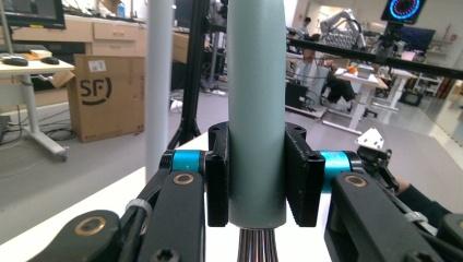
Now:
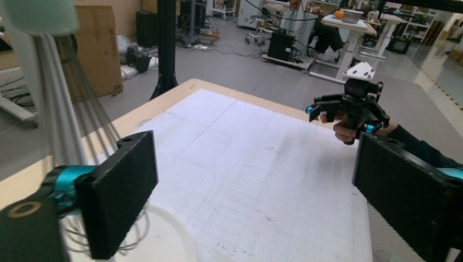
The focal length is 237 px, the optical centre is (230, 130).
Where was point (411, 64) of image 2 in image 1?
[424, 117]
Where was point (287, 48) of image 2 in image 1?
[301, 97]
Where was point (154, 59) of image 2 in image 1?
[175, 102]
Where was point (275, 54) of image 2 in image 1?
[289, 102]
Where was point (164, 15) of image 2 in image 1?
[192, 68]
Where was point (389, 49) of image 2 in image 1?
[401, 101]
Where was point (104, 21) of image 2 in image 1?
[137, 69]
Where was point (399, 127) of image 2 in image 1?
[411, 187]
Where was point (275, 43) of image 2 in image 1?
[290, 92]
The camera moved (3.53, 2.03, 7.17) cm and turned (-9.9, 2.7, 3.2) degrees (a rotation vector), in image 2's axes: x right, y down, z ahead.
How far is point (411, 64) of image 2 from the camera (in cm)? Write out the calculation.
Match in image 1: (424, 117)
Lens distortion: small
Corrected for the turn = (424, 117) rotated by (9.9, -2.7, -3.2) degrees = (409, 66)
Shift in x = 409 - 411 = -2 px, too small to triangulate
Estimated depth: about 510.4 cm
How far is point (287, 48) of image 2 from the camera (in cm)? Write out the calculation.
Match in image 1: (301, 97)
Lens distortion: small
Corrected for the turn = (301, 97) rotated by (9.9, -2.7, -3.2) degrees = (288, 51)
Shift in y = 51 - 48 = 3 px, too small to triangulate
Estimated depth: about 342.7 cm
